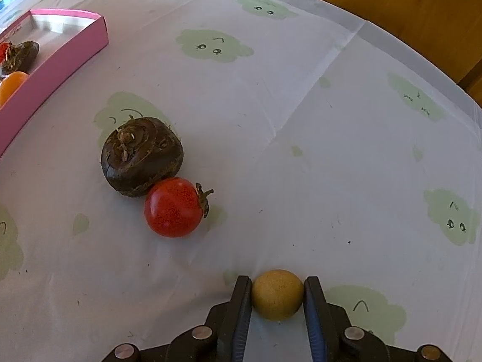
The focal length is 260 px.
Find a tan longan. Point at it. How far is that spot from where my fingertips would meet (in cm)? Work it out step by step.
Where the fingertips would meet: at (280, 286), depth ≈ 12.9 cm
Tan longan: at (277, 294), depth ≈ 10.7 cm
Forward = object depth - fingertip depth = 10.7 - 12.9 = -2.2 cm
Right of the fingertips ≈ -0.2 cm
Down from the fingertips ≈ -0.3 cm
Total distance = √(forward² + right² + down²) = √((-2.2)² + (-0.2)² + (-0.3)²) = 2.2 cm
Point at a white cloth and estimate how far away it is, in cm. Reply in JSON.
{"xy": [324, 131], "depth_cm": 16.3}
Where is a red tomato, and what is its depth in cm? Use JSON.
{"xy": [174, 208], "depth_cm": 10.7}
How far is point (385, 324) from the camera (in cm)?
13.0
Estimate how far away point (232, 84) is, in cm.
16.1
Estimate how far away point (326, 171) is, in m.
0.154
